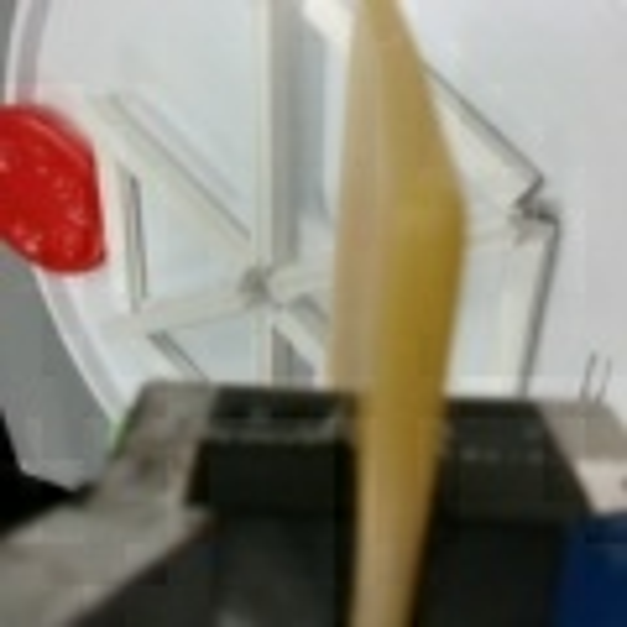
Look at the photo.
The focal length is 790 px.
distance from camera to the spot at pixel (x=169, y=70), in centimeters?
26.0 centimeters
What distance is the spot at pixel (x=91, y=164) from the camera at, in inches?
11.6 inches
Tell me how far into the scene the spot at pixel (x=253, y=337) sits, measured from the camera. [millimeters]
295 millimeters
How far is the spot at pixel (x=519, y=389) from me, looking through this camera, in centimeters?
22.8 centimeters
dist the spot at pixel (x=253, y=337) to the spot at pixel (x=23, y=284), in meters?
0.235 meters
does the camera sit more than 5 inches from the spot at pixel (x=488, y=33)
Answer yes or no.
yes
